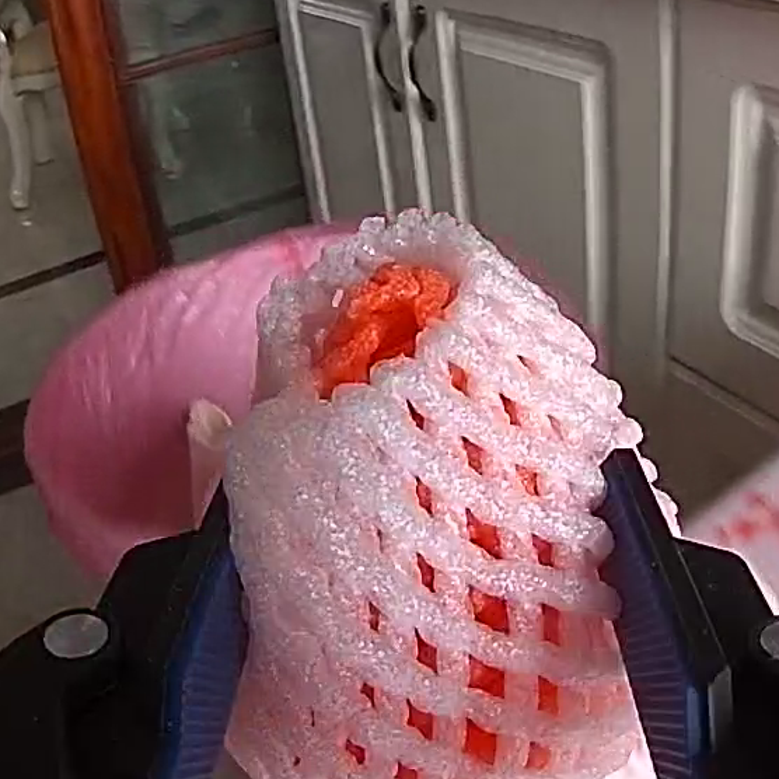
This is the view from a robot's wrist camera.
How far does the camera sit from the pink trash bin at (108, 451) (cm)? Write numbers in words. Thirty-nine centimetres
